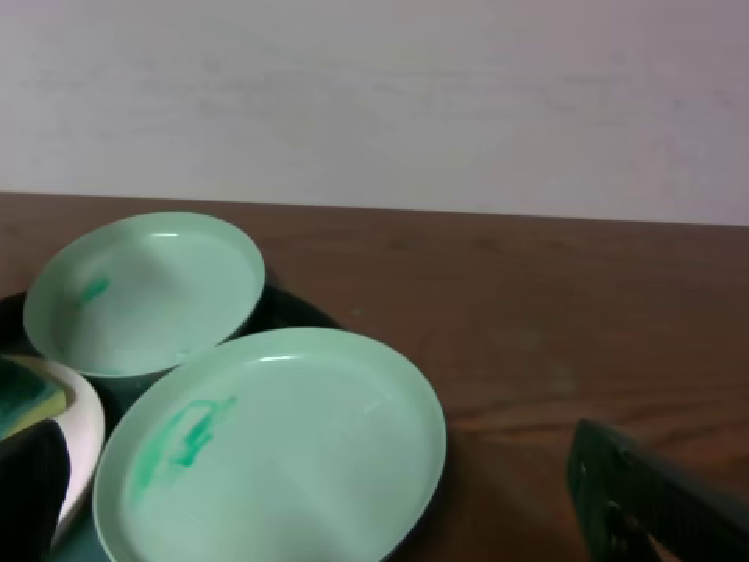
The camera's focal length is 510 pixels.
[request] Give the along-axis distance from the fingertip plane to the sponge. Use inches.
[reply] 6.7 in
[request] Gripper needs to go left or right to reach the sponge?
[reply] left
